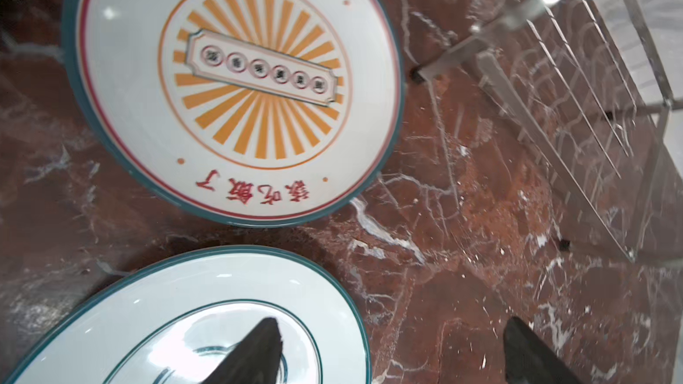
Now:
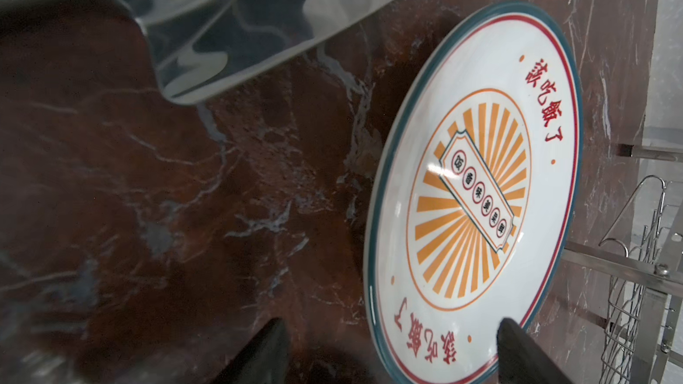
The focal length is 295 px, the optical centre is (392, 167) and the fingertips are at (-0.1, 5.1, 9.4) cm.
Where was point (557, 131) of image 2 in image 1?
out of view
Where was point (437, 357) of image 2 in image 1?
[280, 200]
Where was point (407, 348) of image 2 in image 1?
[228, 200]
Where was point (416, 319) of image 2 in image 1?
[241, 181]
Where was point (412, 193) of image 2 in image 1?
[170, 97]
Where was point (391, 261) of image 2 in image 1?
[166, 148]
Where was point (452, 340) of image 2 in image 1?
[302, 186]
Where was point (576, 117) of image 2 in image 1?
out of view
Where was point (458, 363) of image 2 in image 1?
[314, 198]
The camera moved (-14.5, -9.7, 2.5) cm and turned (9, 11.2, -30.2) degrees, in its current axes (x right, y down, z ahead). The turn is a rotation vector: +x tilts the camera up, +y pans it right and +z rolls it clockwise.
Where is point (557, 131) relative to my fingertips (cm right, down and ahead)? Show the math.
Match in image 1: out of view, so can't triangulate
Estimated depth ~ 21.3 cm
Right of the camera = (x - centre x) * depth / focal length = (557 - 392) * 21.3 / 295 = 11.9 cm
Down from the camera = (y - centre y) * depth / focal length = (131 - 167) * 21.3 / 295 = -2.6 cm
Offset = (right, down, depth) - fingertips = (11.9, -2.6, 21.3) - (-0.1, 5.1, 9.4) = (12.0, -7.7, 11.9) cm
Between the fingers? no
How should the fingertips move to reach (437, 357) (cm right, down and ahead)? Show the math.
Match in image 1: (280, 200)
Lens distortion: small
Corrected for the turn = (280, 200) rotated by (-9, -11.2, 30.2) degrees = (194, 167)
Parallax in x = 194 - 437 = -243 px
Pixels from centre = 194 - 392 = -198 px
Depth = (focal length * move right - pixels from centre * move ahead) / parallax = (295 * (-14.5) - (-198) * 2.5) / (-243) = (-4277.5 - (-495)) / (-243) = -3782.5 / (-243) = 15.6 cm
Right of the camera ~ 2.4 cm
Down from the camera ~ 9.4 cm
Offset = (right, down, depth) - fingertips = (2.4, 9.4, 15.6) - (-0.1, 5.1, 9.4) = (2.5, 4.3, 6.2) cm
Between the fingers? no
